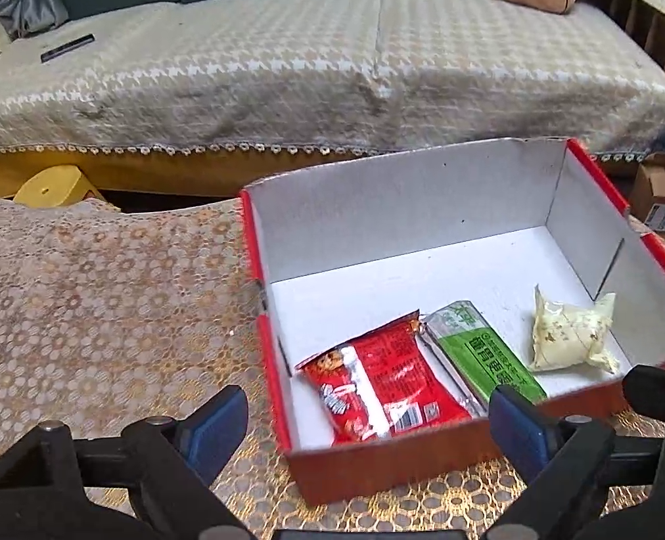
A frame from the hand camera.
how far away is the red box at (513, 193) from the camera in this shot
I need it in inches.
Roughly 16.3 inches from the viewpoint.
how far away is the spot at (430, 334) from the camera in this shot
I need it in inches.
Roughly 14.3 inches from the viewpoint.
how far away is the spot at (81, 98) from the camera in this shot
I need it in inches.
Roughly 37.3 inches from the viewpoint.
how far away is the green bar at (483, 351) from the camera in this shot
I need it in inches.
Roughly 13.6 inches from the viewpoint.
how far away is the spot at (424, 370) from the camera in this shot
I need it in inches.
Roughly 12.9 inches from the viewpoint.
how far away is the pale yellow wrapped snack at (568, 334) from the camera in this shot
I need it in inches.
Roughly 12.8 inches from the viewpoint.
